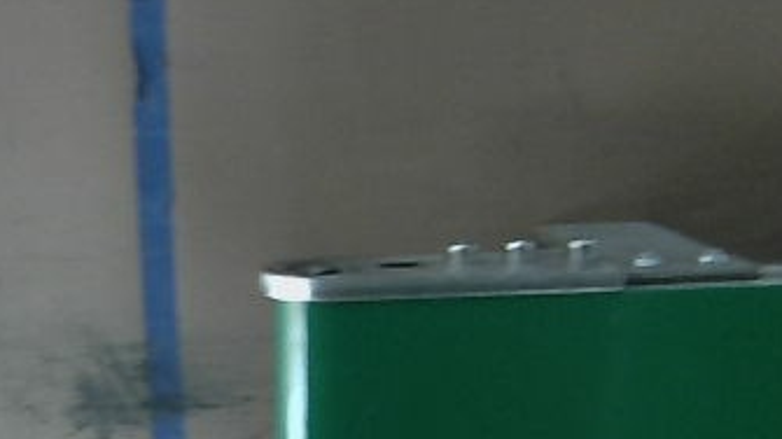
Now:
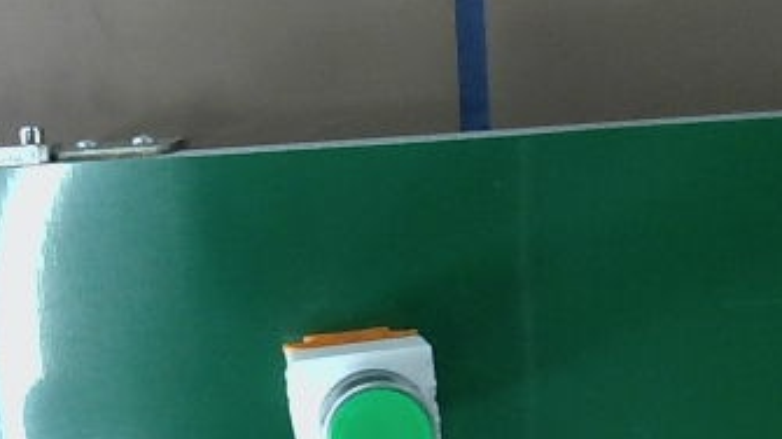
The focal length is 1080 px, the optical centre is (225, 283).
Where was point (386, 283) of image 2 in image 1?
out of view
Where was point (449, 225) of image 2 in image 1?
out of view
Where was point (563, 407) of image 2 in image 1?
out of view
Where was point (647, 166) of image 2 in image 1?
out of view
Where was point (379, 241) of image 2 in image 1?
out of view
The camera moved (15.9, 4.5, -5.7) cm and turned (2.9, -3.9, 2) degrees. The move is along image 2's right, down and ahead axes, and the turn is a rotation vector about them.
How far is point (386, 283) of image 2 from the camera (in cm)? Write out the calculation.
Same point in image 1: out of view, so can't triangulate
Depth ≈ 30.6 cm
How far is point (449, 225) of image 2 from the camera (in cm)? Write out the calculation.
Same point in image 1: out of view, so can't triangulate
Depth ≈ 30.3 cm
